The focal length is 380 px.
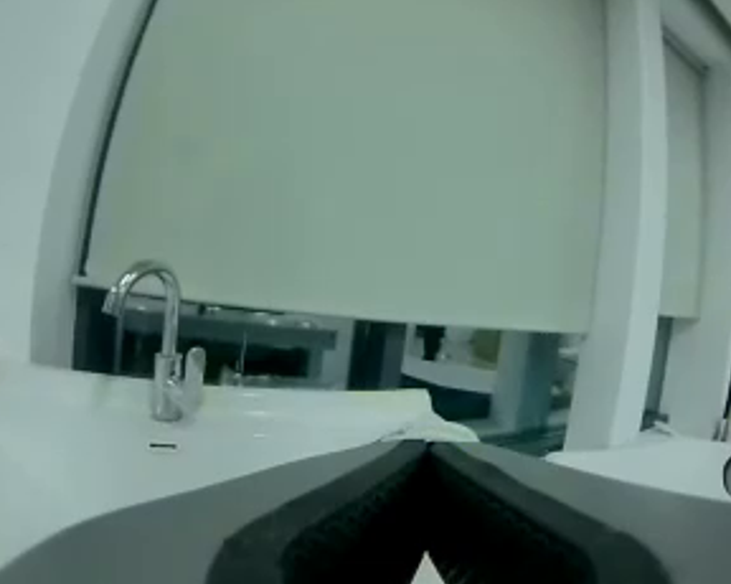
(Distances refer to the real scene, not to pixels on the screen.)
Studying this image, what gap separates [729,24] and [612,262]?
1709mm

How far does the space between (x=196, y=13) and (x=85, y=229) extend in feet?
1.80

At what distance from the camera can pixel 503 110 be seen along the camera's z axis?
3.419ft

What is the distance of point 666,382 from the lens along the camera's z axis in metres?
1.78

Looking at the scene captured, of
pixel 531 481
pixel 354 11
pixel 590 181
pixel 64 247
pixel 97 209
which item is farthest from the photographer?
pixel 590 181

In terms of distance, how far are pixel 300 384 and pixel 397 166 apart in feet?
2.61

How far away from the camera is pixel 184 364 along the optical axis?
597mm

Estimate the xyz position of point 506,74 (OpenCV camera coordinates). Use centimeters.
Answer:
(43.0, -67.9, 103.1)

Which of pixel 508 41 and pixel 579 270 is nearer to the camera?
pixel 508 41

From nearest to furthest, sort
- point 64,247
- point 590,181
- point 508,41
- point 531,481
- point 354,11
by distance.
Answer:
1. point 531,481
2. point 64,247
3. point 354,11
4. point 508,41
5. point 590,181

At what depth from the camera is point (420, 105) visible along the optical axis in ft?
3.11

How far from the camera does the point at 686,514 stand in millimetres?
57

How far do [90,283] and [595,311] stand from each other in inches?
58.88

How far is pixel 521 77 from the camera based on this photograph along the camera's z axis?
105.4 centimetres

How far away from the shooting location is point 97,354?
0.88 meters

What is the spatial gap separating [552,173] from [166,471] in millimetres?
1265

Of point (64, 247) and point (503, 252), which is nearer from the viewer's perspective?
point (64, 247)

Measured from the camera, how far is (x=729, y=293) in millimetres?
1506

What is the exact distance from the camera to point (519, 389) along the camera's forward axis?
155.5 centimetres

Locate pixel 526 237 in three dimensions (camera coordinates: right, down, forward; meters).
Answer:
(0.501, -0.167, 1.117)

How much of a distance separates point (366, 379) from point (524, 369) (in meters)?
0.78

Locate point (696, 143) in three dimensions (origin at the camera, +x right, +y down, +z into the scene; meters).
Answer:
(1.825, -0.805, 1.565)
